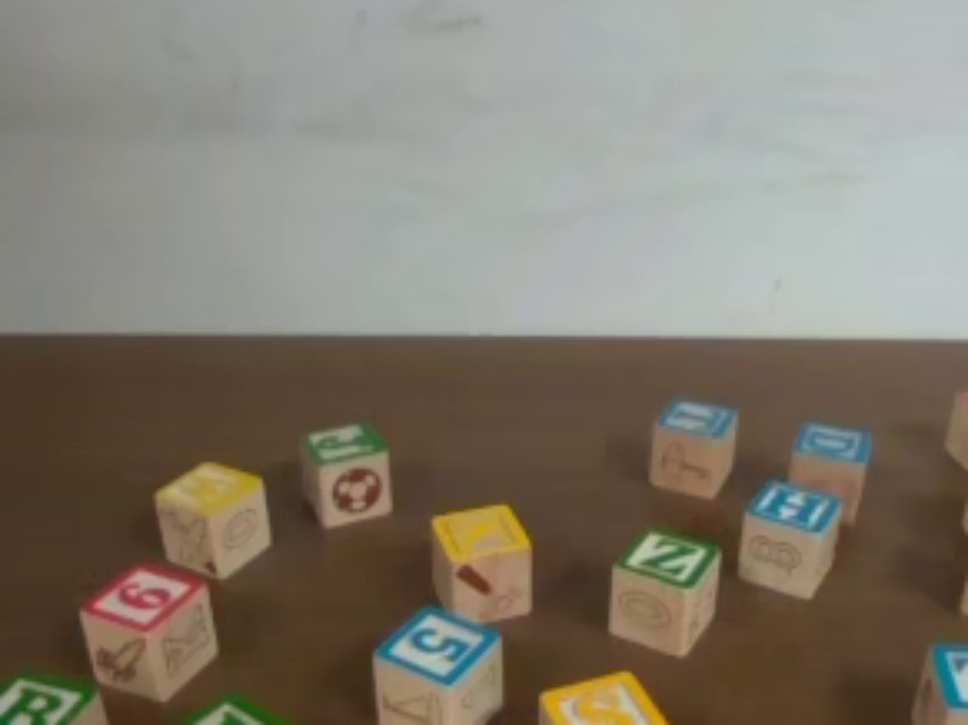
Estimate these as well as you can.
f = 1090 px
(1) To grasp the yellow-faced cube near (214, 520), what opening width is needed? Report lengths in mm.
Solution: 39mm
